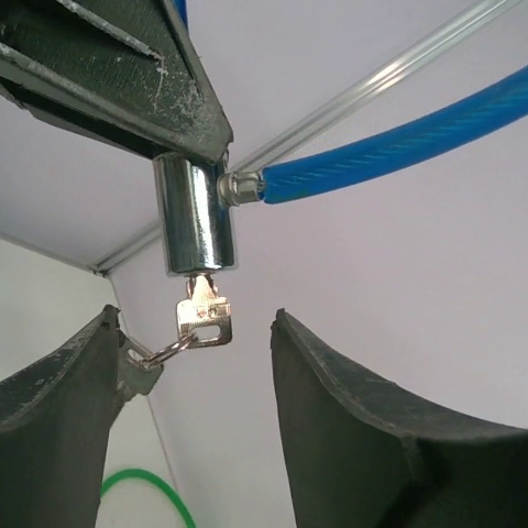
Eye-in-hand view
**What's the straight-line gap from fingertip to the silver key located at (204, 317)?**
0.3 cm

